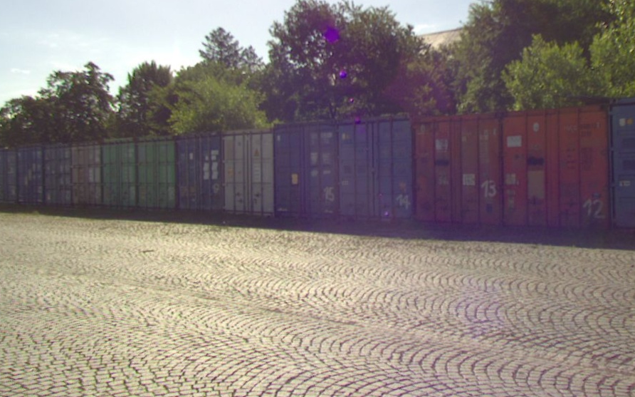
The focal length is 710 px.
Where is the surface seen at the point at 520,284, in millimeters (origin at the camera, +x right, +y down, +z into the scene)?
(2616, 1077, 9037)

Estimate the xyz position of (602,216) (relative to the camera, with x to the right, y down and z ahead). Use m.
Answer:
(5.64, 0.34, 13.73)

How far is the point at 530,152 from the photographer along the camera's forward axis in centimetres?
1480

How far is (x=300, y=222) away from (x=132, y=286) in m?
9.54

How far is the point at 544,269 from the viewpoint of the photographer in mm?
10140

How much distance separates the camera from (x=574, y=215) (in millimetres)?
14138

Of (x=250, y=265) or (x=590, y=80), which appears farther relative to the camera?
(x=590, y=80)

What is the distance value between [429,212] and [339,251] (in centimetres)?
434

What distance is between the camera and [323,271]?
35.9 feet

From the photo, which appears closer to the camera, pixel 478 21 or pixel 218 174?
pixel 218 174

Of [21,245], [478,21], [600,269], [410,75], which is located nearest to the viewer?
[600,269]

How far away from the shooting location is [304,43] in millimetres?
46621

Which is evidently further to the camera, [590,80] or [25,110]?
[25,110]

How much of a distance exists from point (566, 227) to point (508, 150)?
6.71ft

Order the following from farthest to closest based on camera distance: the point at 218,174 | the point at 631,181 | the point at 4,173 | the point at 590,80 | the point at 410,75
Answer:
the point at 410,75, the point at 4,173, the point at 218,174, the point at 590,80, the point at 631,181

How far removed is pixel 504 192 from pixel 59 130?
244ft

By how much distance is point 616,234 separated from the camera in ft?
44.4

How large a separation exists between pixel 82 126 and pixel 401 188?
6822 cm

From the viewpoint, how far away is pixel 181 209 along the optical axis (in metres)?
24.0

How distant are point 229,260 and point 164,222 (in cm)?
988

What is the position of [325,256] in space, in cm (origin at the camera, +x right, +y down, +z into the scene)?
(17, 101, 1291)

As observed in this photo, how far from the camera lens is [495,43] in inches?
1433

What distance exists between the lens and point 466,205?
629 inches
